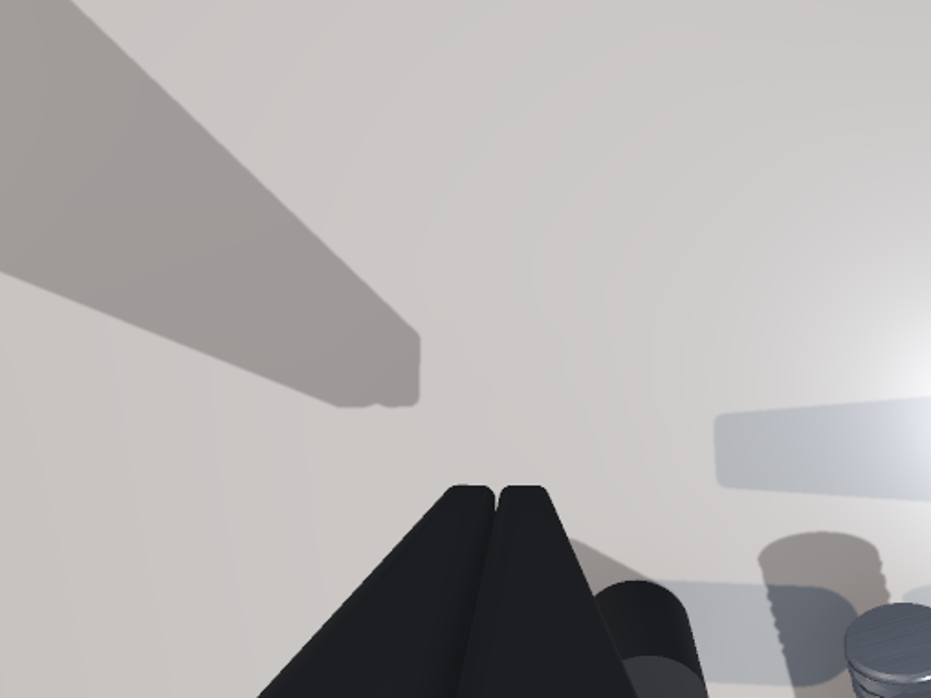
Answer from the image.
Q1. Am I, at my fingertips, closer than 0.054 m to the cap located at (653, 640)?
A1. yes

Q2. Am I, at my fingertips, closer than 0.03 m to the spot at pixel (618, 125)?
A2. no

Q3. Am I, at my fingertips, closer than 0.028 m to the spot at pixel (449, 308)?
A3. no

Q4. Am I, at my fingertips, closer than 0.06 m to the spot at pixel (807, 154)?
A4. no

